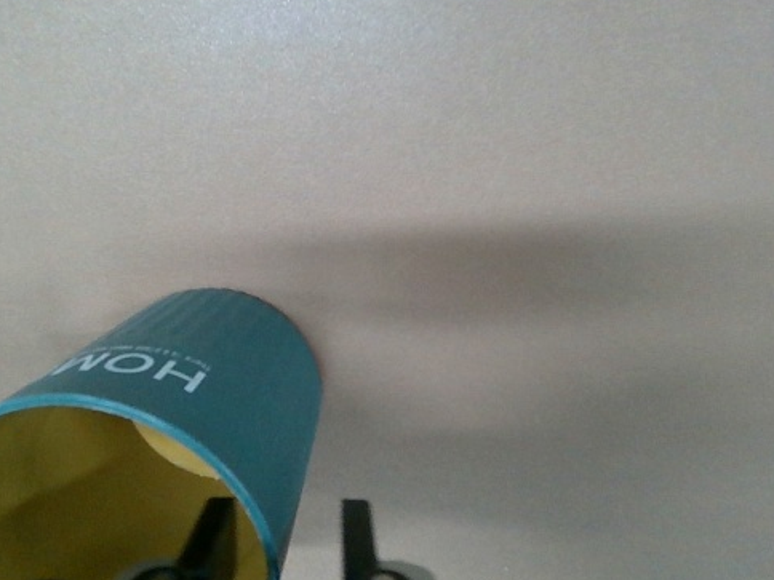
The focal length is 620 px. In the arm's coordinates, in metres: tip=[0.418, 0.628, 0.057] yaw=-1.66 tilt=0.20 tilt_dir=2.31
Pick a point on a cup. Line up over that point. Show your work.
Cup: pixel (80, 480)
Where the gripper would land: (291, 535)
Error right in the picture ≈ -0.071 m
Error up in the picture ≈ 0.000 m
Picture right, in the arm's axes = (cos(yaw), sin(yaw)) = (cos(-1.66), sin(-1.66)) = (-0.089, -0.996)
Picture up, in the arm's axes = (-sin(yaw), cos(yaw)) = (0.996, -0.089)
Move = error right · picture right + error up · picture up = -0.071 · (-0.089, -0.996) + 0.000 · (0.996, -0.089) = (0.006, 0.071) m
Goal = tip + move = (0.418, 0.628) + (0.006, 0.071) = (0.424, 0.699) m
Length of the move = √(0.006² + 0.071²) = 0.071 m
Already lined up (within 0.02 m)? 0.071 ≥ 0.02, so no
